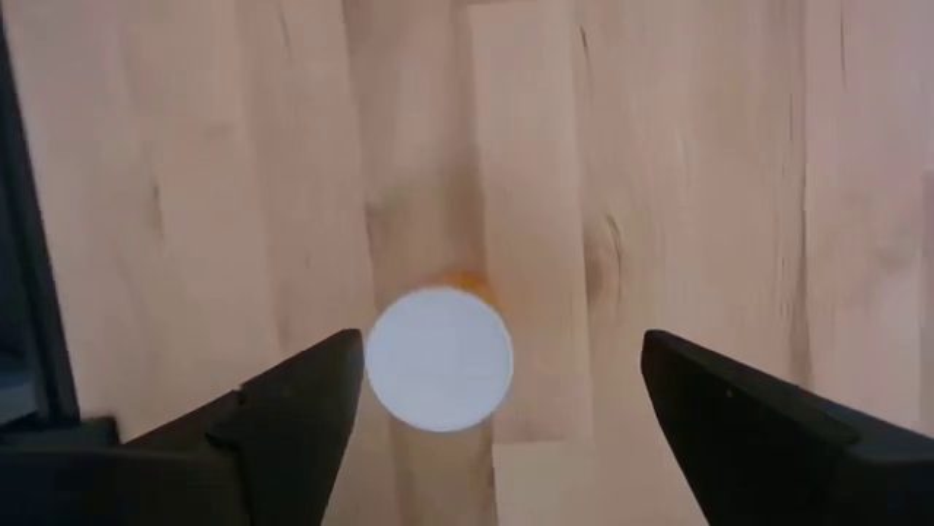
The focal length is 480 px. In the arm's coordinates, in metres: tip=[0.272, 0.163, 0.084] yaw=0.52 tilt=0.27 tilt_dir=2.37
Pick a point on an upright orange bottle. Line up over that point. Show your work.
Upright orange bottle: pixel (437, 358)
Spot straight below the gripper: (507, 315)
Error right in the image ~ -0.021 m
Error up in the image ~ -0.013 m
Image right, in the arm's axes = (cos(yaw), sin(yaw)) = (cos(0.52), sin(0.52)) = (0.868, 0.497)
Image up, in the arm's axes = (-sin(yaw), cos(yaw)) = (-0.497, 0.868)
Move = error right * image right + error up * image up = -0.021 * (0.868, 0.497) + (-0.013) * (-0.497, 0.868) = (-0.012, -0.022) m
Goal = tip + move = (0.272, 0.163) + (-0.012, -0.022) = (0.260, 0.141) m
Length of the move = sqrt((-0.012)**2 + (-0.022)**2) = 0.025 m
Lined up to begin with (within 0.02 m)? 0.025 >= 0.02, so no
